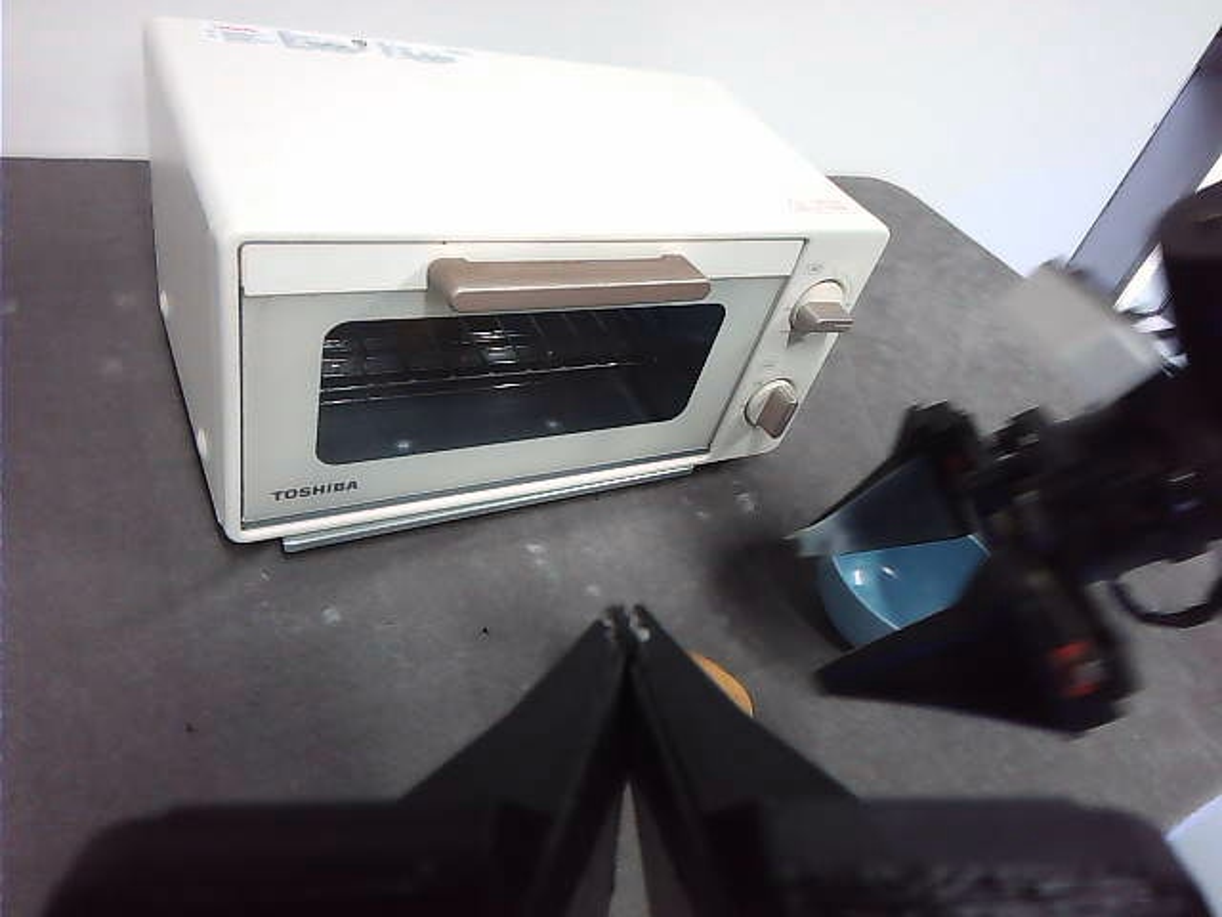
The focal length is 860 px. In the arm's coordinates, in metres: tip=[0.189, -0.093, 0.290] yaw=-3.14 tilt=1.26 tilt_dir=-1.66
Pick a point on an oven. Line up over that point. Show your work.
Oven: pixel (518, 285)
Going straight down, the gripper lands: below the picture
Error right in the picture ≈ -0.025 m
Error up in the picture ≈ 0.258 m
Picture right, in the arm's axes = (cos(yaw), sin(yaw)) = (cos(-3.14), sin(-3.14)) = (-1.000, -0.002)
Picture up, in the arm's axes = (-sin(yaw), cos(yaw)) = (0.002, -1.000)
Move = error right · picture right + error up · picture up = -0.025 · (-1.000, -0.002) + 0.258 · (0.002, -1.000) = (0.026, -0.258) m
Target = tip + move = (0.189, -0.093) + (0.026, -0.258) = (0.215, -0.351) m
Length of the move = √(0.026² + (-0.258)²) = 0.259 m
Lined up to begin with (within 0.02 m)? 0.259 ≥ 0.02, so no
